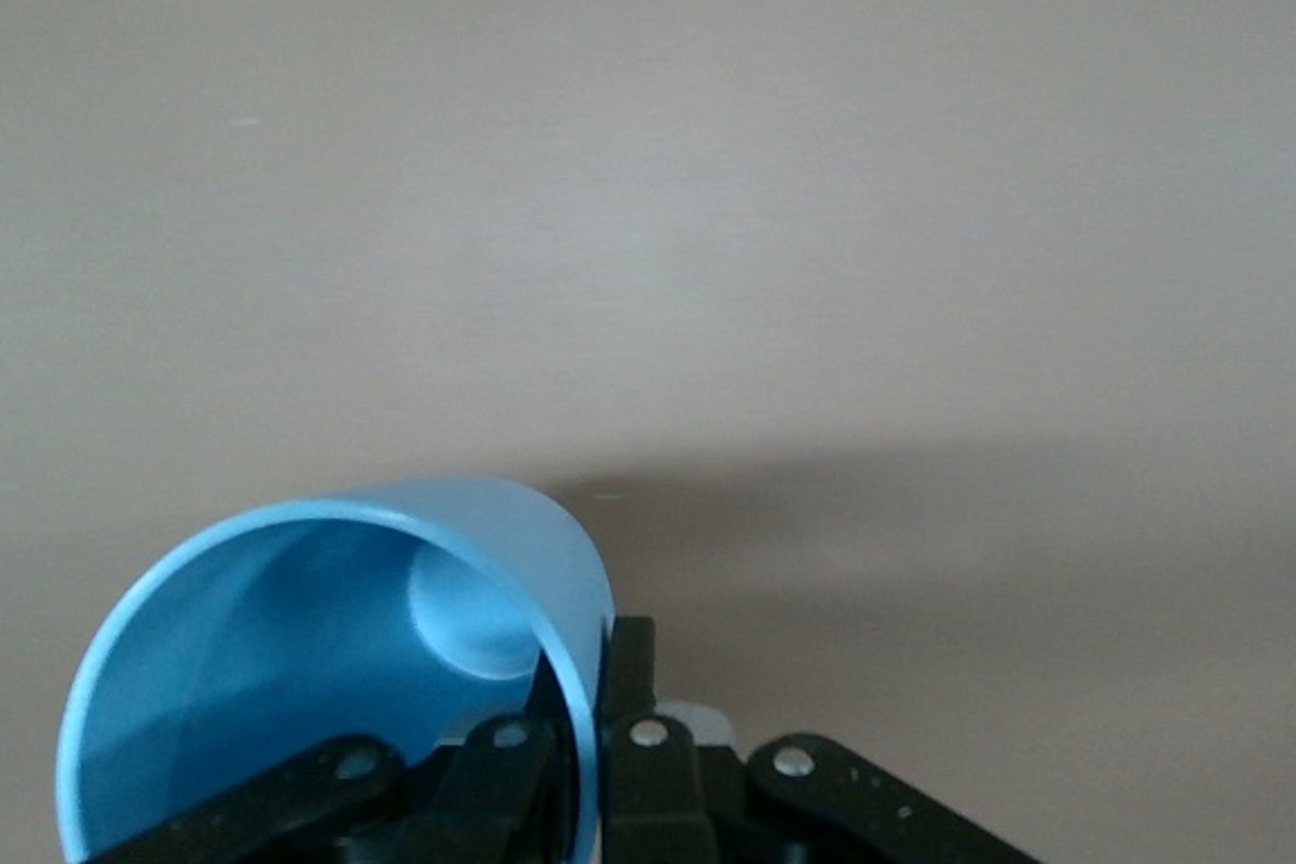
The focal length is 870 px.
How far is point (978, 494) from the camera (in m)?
0.290
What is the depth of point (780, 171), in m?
0.286
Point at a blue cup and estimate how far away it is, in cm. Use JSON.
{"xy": [394, 611], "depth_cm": 19.7}
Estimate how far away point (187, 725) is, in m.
0.145
